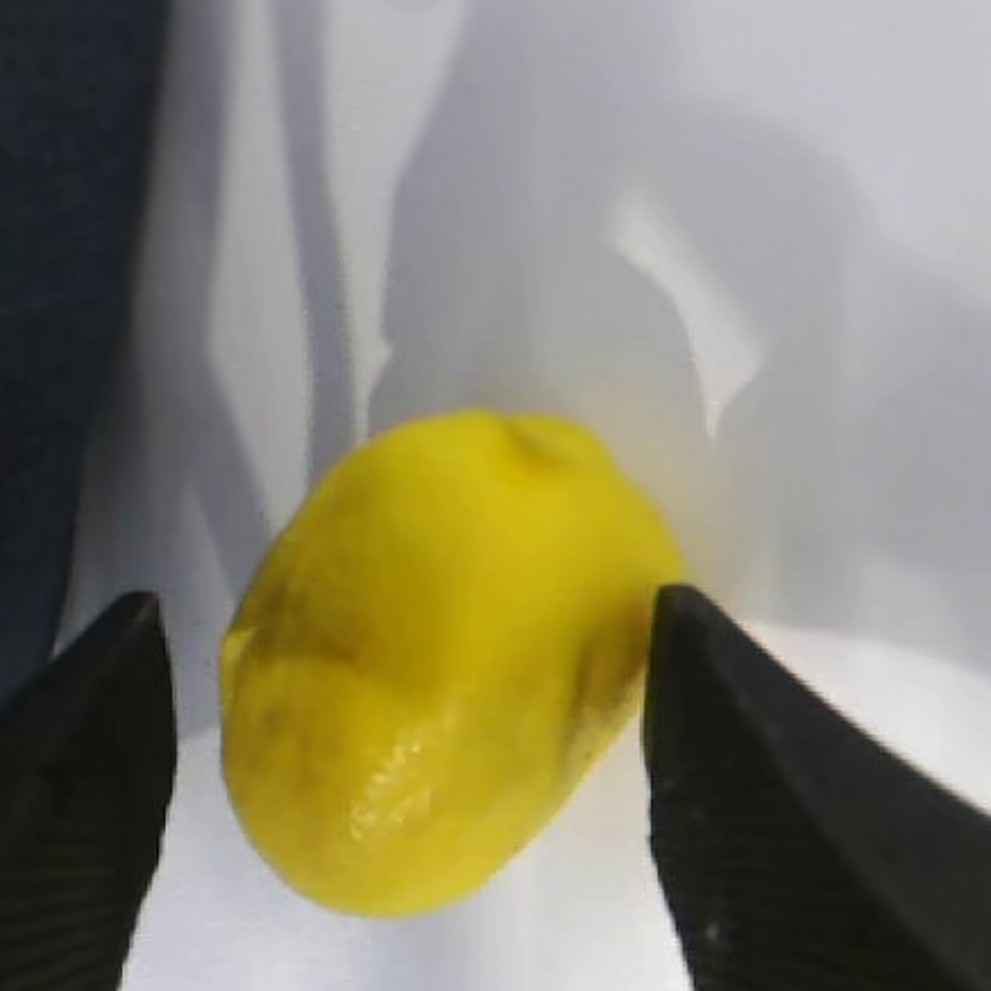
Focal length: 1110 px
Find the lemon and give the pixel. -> (443, 656)
